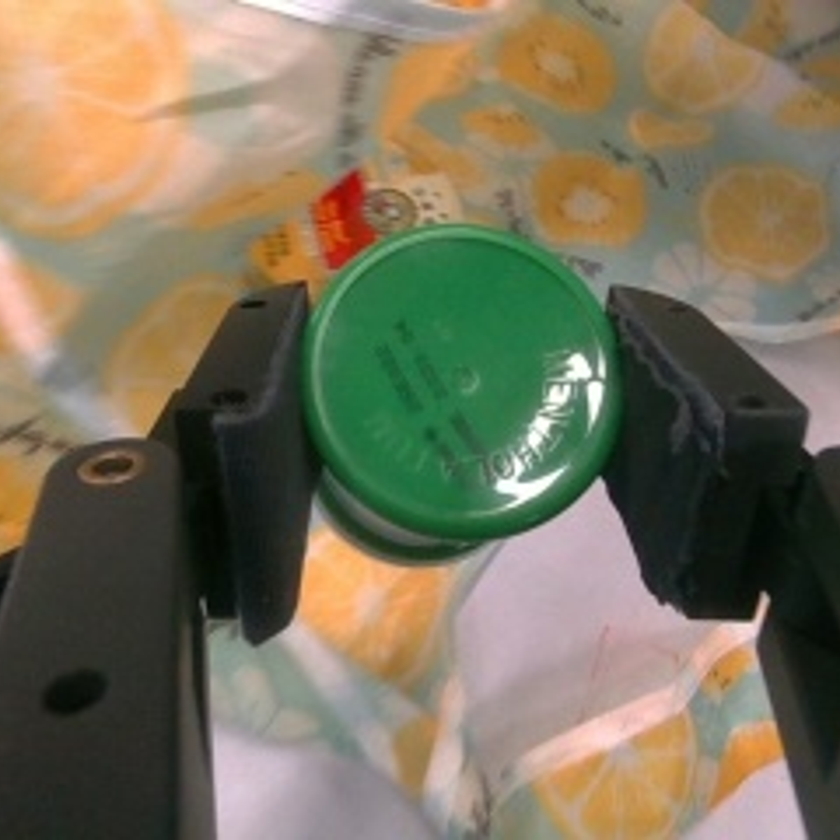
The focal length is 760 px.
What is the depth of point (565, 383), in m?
0.086
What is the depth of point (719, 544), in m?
0.076
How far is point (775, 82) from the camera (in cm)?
28.0
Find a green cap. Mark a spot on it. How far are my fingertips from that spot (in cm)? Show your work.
Where the fingertips would meet: at (439, 387), depth: about 10.8 cm
Green cap: at (460, 372), depth: about 8.5 cm
Ahead = object depth - fingertip depth = 8.5 - 10.8 = -2.3 cm
Right of the fingertips: about 0.1 cm
Down from the fingertips: about -0.1 cm
Distance = sqrt(ahead^2 + right^2 + down^2) = sqrt((-2.3)^2 + 0.1^2 + (-0.1)^2) = 2.3 cm
